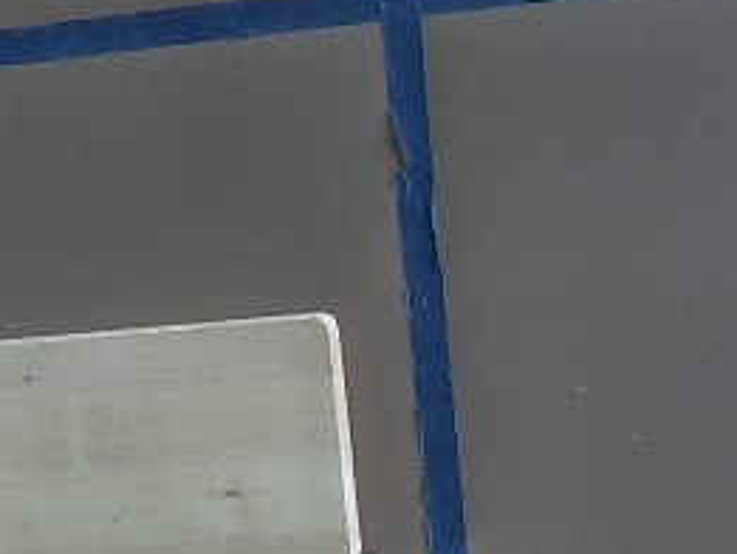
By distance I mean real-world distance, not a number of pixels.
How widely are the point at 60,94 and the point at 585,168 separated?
0.465ft

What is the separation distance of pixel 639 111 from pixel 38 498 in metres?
0.185

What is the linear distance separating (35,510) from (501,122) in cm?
15.8

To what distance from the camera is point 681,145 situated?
1.095 feet

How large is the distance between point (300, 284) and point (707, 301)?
0.104m

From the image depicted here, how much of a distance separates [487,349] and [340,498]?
5.4 cm

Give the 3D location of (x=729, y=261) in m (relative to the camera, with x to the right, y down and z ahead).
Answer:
(0.091, -0.004, 0.333)

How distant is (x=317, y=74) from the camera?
344mm

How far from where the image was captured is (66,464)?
1.115 feet

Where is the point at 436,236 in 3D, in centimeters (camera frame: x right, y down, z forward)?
(1.8, -1.1, 34.1)

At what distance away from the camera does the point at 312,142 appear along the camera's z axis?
1.129 feet

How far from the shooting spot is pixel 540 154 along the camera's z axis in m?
0.338

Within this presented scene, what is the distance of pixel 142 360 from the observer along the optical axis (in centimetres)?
33.7

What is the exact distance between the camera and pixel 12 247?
354 mm

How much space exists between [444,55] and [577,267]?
0.065 m

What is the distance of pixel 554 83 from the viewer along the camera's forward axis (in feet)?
1.105

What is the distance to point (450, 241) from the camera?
0.341 m

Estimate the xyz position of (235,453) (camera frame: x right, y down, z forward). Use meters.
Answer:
(-0.034, 0.045, 0.334)
